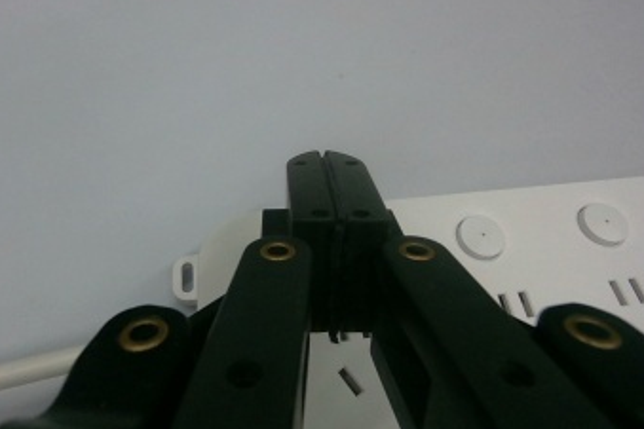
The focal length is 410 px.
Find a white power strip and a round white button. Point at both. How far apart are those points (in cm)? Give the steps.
White power strip: pixel (587, 243), depth: about 13.3 cm
Round white button: pixel (481, 238), depth: about 13.2 cm
Offset across the image: about 3.6 cm
Depth offset = 13.3 - 13.2 = 0.1 cm
Straight-line distance = sqrt(offset across the image^2 + depth offset^2) = sqrt(3.6^2 + 0.1^2) = 3.6 cm
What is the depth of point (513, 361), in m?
0.052
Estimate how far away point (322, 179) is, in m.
0.096
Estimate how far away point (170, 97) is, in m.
0.201
